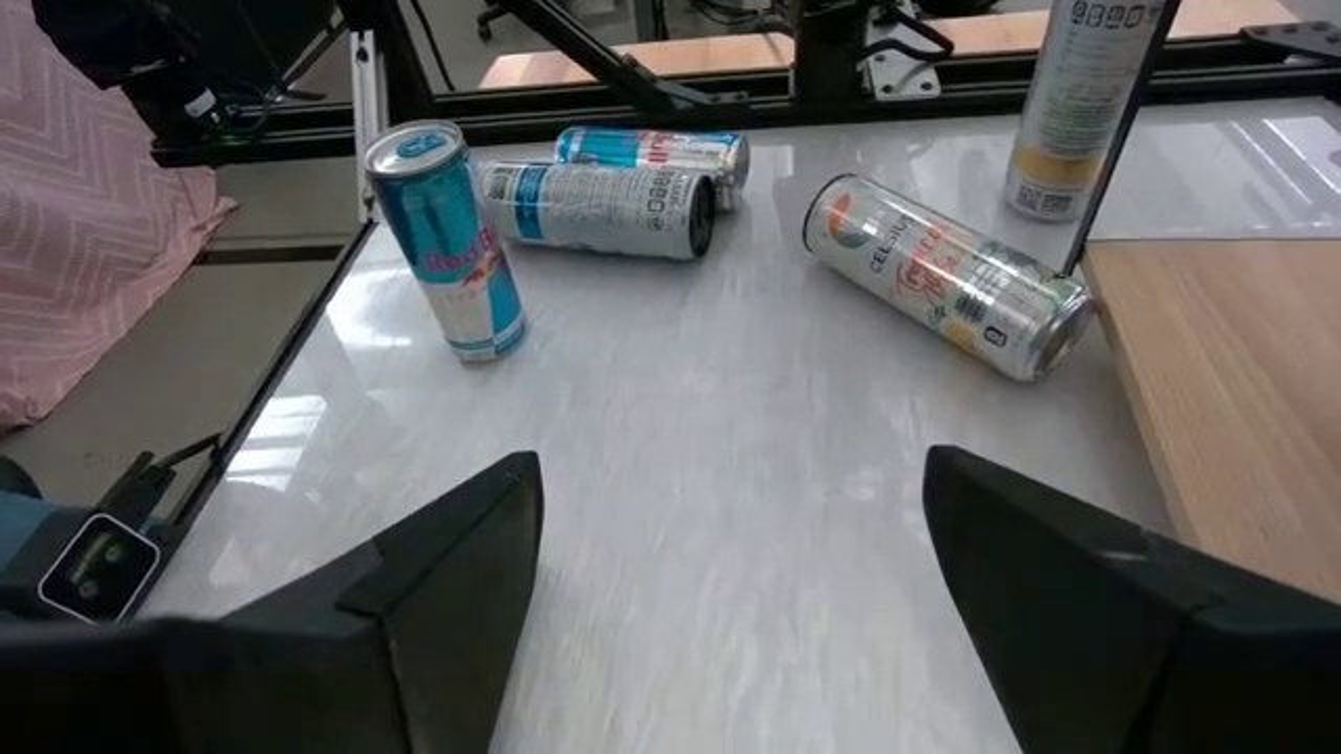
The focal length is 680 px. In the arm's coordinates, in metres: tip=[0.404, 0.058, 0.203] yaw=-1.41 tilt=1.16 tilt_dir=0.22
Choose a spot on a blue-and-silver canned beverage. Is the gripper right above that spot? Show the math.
Blue-and-silver canned beverage: pixel (709, 153)
Where the gripper would land: below the picture
Offset right in the picture ≈ 0.000 m
Offset up in the picture ≈ 0.357 m
Picture right, in the arm's axes = (cos(yaw), sin(yaw)) = (cos(-1.41), sin(-1.41)) = (0.160, -0.987)
Picture up, in the arm's axes = (-sin(yaw), cos(yaw)) = (0.987, 0.160)
Move = offset right × picture right + offset up × picture up = 0.000 × (0.160, -0.987) + 0.357 × (0.987, 0.160) = (0.352, 0.057) m
Goal = tip + move = (0.404, 0.058) + (0.352, 0.057) = (0.756, 0.115) m
Distance to move = √(0.352² + 0.057²) = 0.357 m
Lined up (within 0.02 m)? 0.357 ≥ 0.02, so no
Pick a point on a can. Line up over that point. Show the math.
Can: pixel (1002, 306)
Where the gripper would land: below the picture
Offset right in the picture ≈ 0.137 m
Offset up in the picture ≈ 0.197 m
Picture right, in the arm's axes = (cos(yaw), sin(yaw)) = (cos(-1.41), sin(-1.41)) = (0.160, -0.987)
Picture up, in the arm's axes = (-sin(yaw), cos(yaw)) = (0.987, 0.160)
Move = offset right × picture right + offset up × picture up = 0.137 × (0.160, -0.987) + 0.197 × (0.987, 0.160) = (0.216, -0.104) m
Goal = tip + move = (0.404, 0.058) + (0.216, -0.104) = (0.620, -0.046) m
Distance to move = √(0.216² + (-0.104)²) = 0.240 m
Lined up before the move (within 0.02 m)? 0.240 ≥ 0.02, so no
